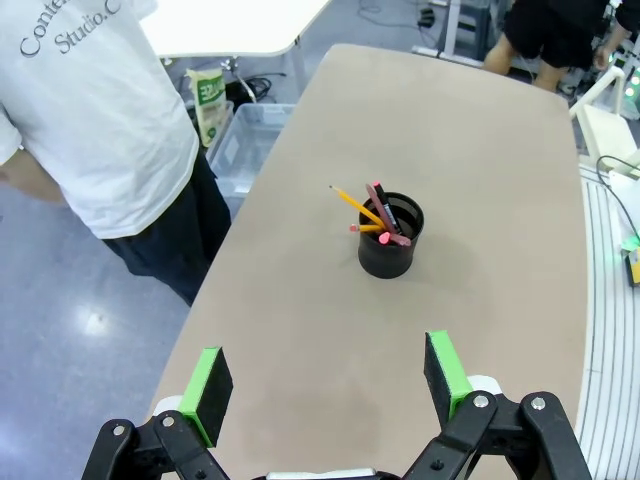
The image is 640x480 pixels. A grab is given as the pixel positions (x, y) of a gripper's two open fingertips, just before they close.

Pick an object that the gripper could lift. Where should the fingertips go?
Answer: [[355, 251], [401, 217]]

